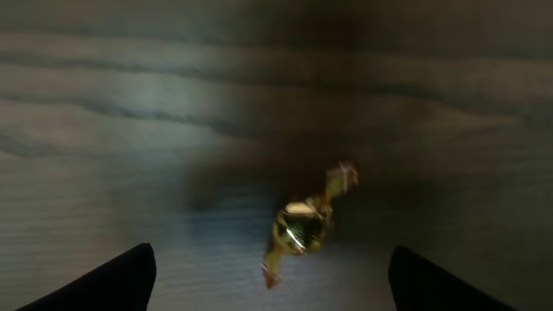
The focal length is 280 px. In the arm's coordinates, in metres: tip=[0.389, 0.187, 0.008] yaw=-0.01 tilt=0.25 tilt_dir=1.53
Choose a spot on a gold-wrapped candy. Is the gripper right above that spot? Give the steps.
Gold-wrapped candy: pixel (302, 226)
Going straight down, the gripper lands at: (275, 228)
Error right in the image ≈ 0.010 m
Error up in the image ≈ 0.002 m
Image right, in the arm's axes = (cos(yaw), sin(yaw)) = (cos(-0.01), sin(-0.01)) = (1.000, -0.010)
Image up, in the arm's axes = (-sin(yaw), cos(yaw)) = (0.010, 1.000)
Move = error right · image right + error up · image up = 0.010 · (1.000, -0.010) + 0.002 · (0.010, 1.000) = (0.010, 0.002) m
Goal = tip + move = (0.389, 0.187) + (0.010, 0.002) = (0.399, 0.189) m
Length of the move = √(0.010² + 0.002²) = 0.010 m
Lined up (within 0.02 m)? 0.010 < 0.02, so yes
